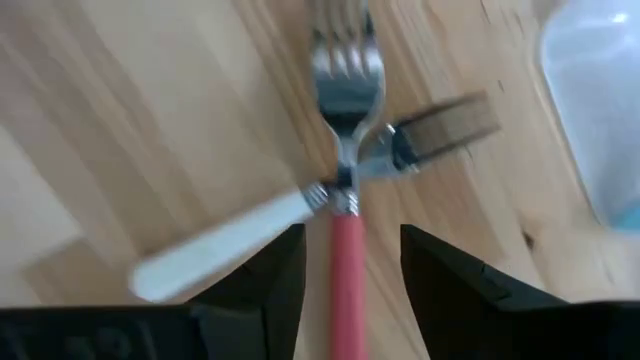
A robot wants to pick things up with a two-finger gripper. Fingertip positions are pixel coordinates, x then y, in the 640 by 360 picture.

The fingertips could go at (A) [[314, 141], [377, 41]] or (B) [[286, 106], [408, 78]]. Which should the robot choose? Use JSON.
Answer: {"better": "B", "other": "slips"}

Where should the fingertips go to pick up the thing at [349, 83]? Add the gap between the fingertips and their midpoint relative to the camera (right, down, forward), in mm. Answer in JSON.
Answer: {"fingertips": [[287, 95], [402, 89]], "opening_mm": 50, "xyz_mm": [9, -38, 140]}

